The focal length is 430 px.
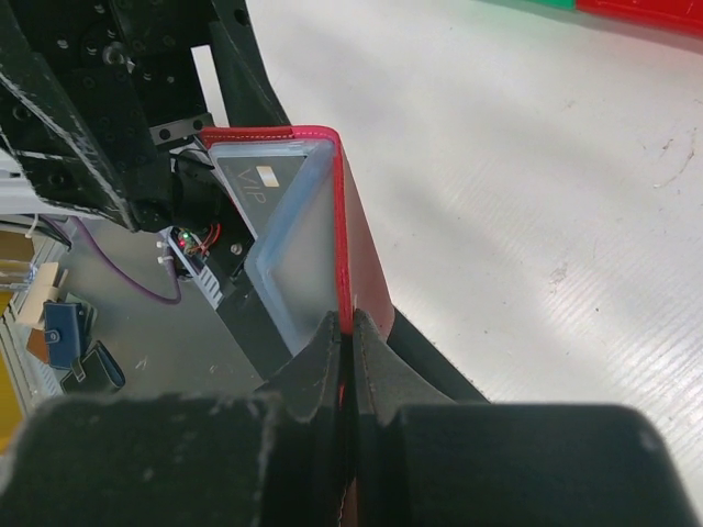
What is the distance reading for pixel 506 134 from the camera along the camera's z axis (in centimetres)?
36.9

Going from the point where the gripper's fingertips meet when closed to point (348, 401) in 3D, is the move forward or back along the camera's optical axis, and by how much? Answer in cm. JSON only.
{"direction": "back", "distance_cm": 5.2}

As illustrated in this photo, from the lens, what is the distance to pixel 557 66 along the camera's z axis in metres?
0.354

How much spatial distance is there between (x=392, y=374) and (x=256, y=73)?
0.565ft

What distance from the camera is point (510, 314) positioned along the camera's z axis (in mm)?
351

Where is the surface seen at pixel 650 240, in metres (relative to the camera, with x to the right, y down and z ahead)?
(0.216, -0.020, 0.307)

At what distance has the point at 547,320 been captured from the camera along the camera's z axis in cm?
33.6

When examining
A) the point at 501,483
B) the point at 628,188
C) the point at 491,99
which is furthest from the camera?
the point at 491,99

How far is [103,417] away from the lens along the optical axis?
3.3 centimetres

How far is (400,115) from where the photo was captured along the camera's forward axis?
1.397ft

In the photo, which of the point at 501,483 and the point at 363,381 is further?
the point at 363,381

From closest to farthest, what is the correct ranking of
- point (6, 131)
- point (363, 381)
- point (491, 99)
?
1. point (363, 381)
2. point (6, 131)
3. point (491, 99)

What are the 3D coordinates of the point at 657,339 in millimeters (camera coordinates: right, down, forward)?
(214, 50, 298)

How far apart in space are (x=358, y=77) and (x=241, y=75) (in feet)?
0.920

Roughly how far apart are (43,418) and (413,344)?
37.3cm

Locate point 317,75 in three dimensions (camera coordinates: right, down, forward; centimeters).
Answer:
(-4.0, -22.2, 48.8)

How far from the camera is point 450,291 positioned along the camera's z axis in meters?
0.379

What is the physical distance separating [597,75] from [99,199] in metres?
0.362

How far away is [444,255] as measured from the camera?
0.386m

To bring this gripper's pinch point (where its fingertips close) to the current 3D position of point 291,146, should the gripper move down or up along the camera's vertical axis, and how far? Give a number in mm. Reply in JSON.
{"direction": "up", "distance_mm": 63}

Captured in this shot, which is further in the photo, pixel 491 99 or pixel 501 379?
pixel 491 99

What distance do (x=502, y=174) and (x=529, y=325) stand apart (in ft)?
0.427

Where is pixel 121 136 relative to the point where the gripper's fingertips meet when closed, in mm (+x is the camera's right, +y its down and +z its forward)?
(-116, -85, 66)

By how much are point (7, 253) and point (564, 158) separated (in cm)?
86.5

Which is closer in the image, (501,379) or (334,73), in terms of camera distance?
(501,379)

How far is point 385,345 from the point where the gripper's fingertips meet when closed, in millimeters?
42

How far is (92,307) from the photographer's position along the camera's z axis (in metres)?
0.659
